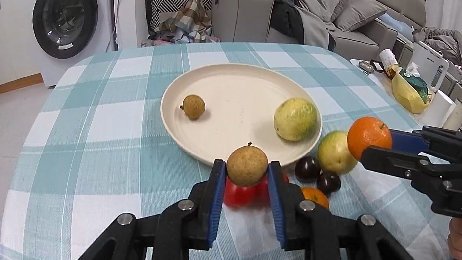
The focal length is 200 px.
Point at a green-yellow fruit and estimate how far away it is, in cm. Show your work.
Location: (295, 119)
Opposite edges: (297, 97), (297, 142)
Size in pixels = 142 - 97 = 45 px
True size ≈ 4.9 cm
Depth = focal length · true size / size in pixels = 200 · 4.9 / 45 = 21.8 cm
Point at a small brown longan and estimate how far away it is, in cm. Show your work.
Location: (194, 106)
Opposite edges: (184, 97), (202, 115)
Size in pixels = √((202 - 184)² + (115 - 97)²) = 25 px
True size ≈ 2.9 cm
Depth = focal length · true size / size in pixels = 200 · 2.9 / 25 = 23.2 cm
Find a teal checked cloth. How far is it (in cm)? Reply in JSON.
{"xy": [103, 138], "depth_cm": 19.9}
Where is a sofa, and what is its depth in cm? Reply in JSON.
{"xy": [242, 17], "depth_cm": 88.3}
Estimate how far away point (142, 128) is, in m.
0.22
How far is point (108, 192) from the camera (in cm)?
15.2
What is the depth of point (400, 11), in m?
1.74
